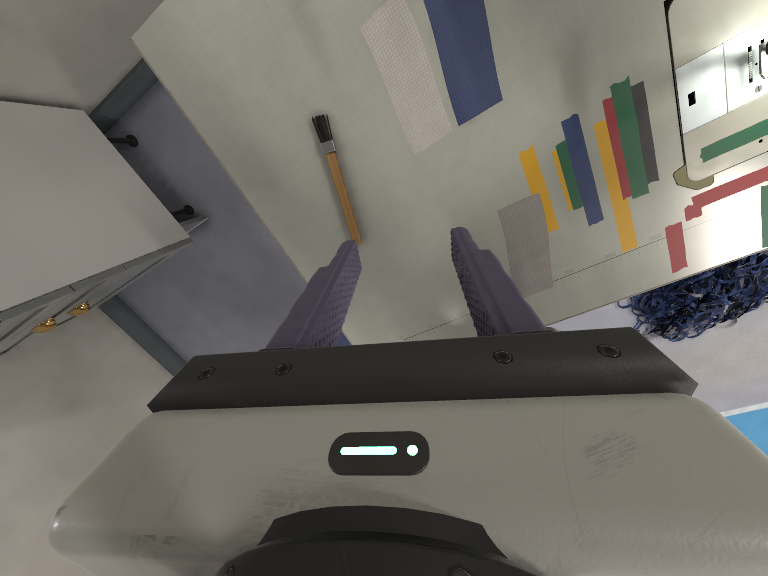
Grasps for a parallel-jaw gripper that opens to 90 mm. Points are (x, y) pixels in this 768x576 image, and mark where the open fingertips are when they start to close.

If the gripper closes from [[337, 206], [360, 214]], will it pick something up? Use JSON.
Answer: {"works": false, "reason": "slips"}

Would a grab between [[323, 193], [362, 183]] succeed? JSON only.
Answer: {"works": true}

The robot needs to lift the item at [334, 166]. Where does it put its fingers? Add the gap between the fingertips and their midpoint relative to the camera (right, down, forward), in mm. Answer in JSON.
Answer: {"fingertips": [[328, 188], [354, 180]], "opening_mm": 34, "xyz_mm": [-53, -129, 347]}

